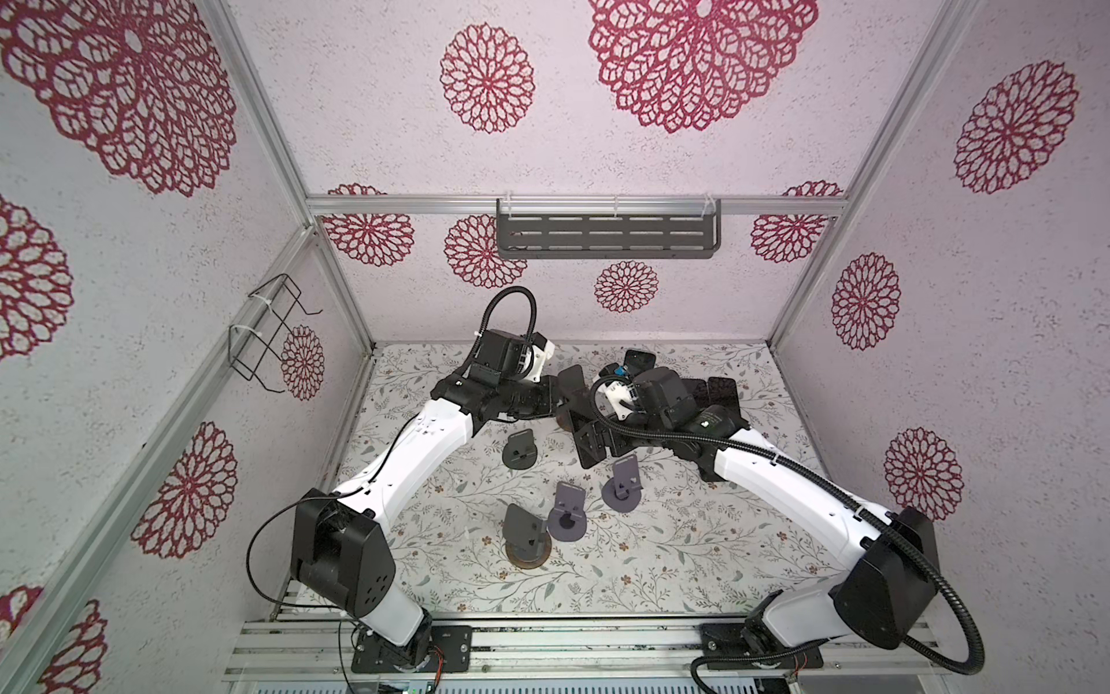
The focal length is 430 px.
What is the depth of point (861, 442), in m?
0.953
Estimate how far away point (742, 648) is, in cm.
75.0
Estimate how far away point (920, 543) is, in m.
0.425
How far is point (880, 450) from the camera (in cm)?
89.2
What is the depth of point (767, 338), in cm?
127.8
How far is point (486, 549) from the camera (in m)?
0.871
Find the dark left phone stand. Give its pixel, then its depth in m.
(520, 452), 0.961 m
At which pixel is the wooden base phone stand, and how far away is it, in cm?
(528, 541), 80.8 cm
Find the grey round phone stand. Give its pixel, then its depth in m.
(568, 522), 0.888 m
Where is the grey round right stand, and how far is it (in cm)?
(622, 493), 89.2 cm
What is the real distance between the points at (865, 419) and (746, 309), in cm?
41.8
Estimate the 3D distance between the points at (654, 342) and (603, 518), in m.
0.572
